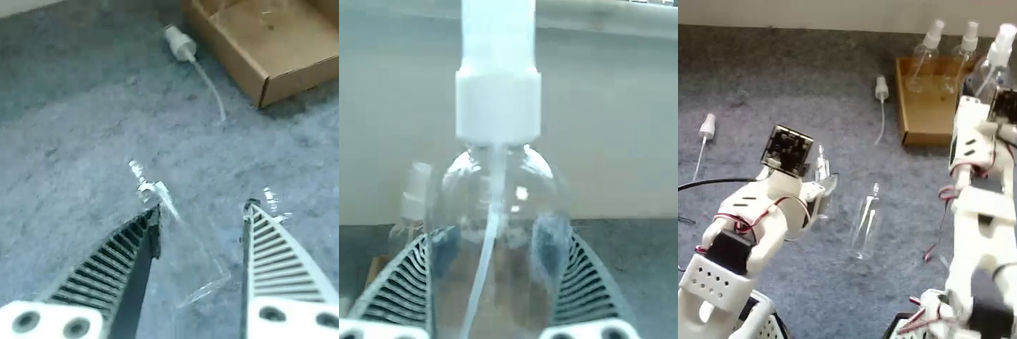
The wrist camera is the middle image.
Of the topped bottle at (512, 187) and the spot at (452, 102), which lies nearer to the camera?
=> the topped bottle at (512, 187)
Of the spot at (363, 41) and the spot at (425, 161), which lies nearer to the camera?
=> the spot at (363, 41)
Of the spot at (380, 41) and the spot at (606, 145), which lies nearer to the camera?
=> the spot at (380, 41)
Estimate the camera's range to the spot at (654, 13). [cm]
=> ~30 centimeters
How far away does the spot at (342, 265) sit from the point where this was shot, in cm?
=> ~34 centimeters
